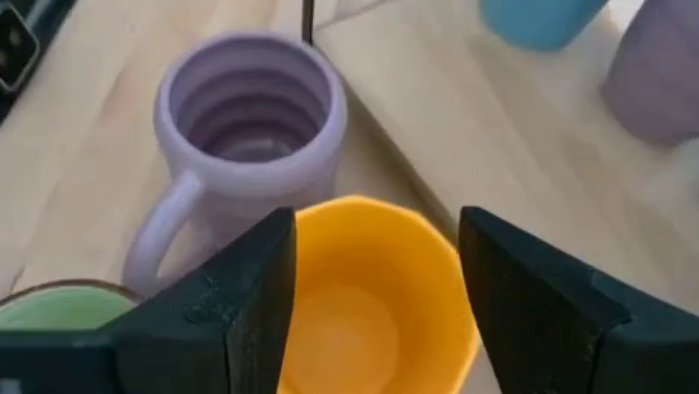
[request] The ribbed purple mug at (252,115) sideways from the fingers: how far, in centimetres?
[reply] 5.7 left
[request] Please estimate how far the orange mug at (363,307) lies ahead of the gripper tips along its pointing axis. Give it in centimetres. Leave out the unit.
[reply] 12.5
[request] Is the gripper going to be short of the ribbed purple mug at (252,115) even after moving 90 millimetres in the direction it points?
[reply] yes
